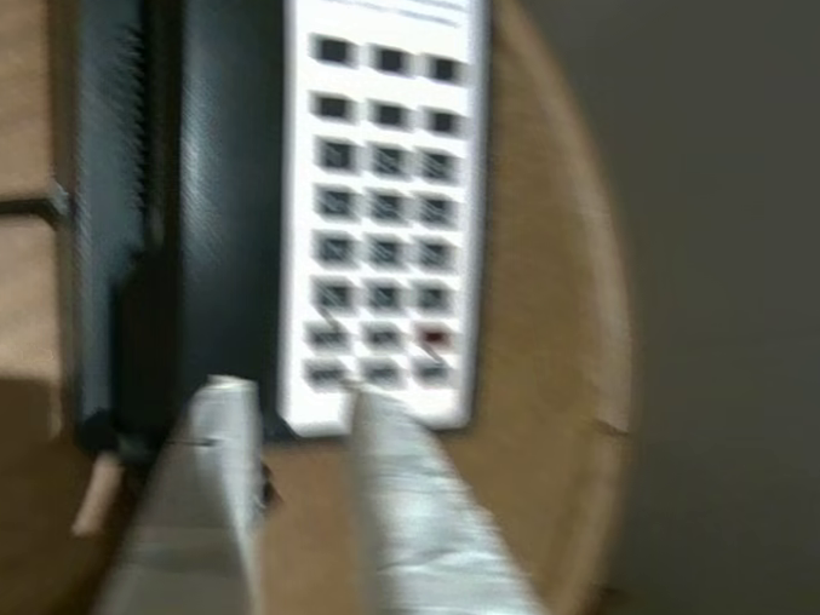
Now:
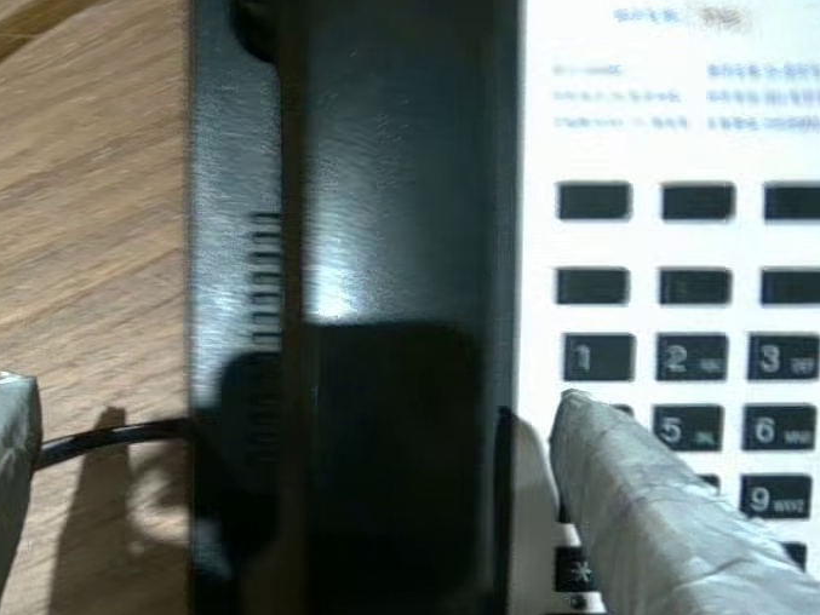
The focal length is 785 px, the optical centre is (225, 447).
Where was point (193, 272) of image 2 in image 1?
[77, 64]
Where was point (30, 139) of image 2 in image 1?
out of view
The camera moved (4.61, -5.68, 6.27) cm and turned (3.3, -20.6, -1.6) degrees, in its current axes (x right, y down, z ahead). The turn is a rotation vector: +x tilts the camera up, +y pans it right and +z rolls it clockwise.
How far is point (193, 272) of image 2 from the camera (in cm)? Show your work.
In image 1: (77, 64)
Lens distortion: small
Corrected for the turn = (77, 64) rotated by (-3.3, 20.6, 1.6) degrees = (372, 119)
Parallax in x = 372 - 193 = 179 px
Pixels from centre = 372 - 225 = 147 px
Depth = (focal length * move right - pixels from centre * move ahead) / parallax = (785 * 4.61 - 147 * 6.27) / 179 = (3618.85 - 921.69) / 179 = 2697.16 / 179 = 15.1 cm
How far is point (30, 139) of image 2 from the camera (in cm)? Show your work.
In image 1: out of view, so can't triangulate
Depth ~ 19.9 cm
